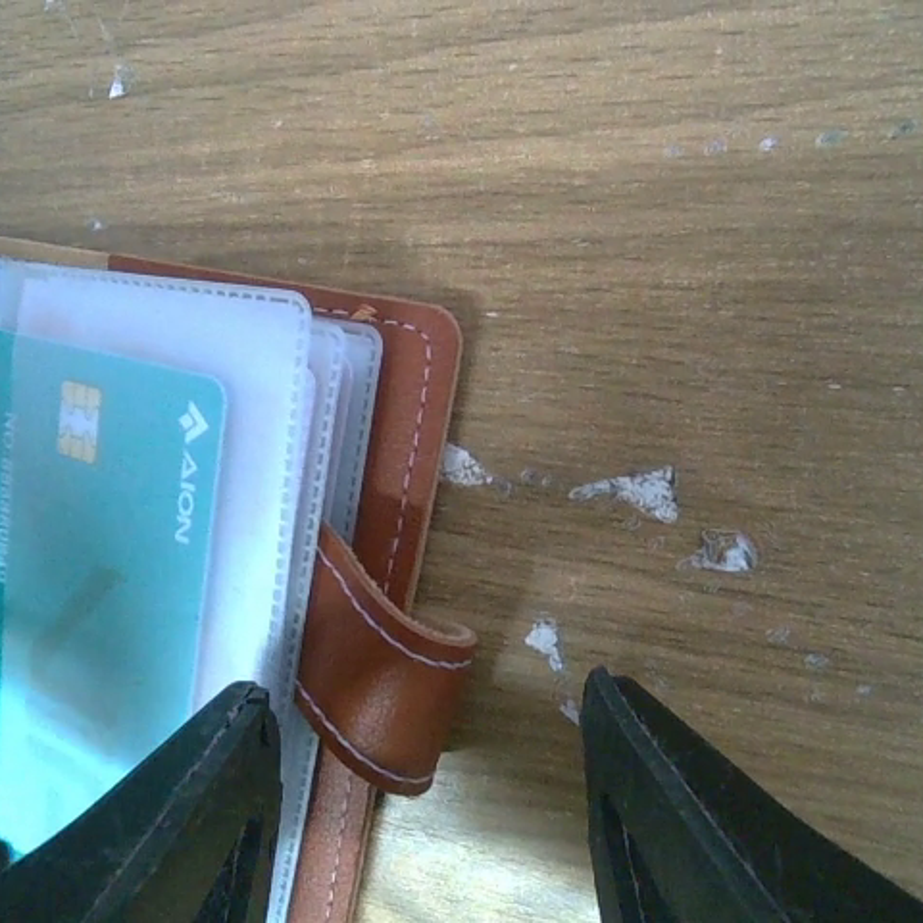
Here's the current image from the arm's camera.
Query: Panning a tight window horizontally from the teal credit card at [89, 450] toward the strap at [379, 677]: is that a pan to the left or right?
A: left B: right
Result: B
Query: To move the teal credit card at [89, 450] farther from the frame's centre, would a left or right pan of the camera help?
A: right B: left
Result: A
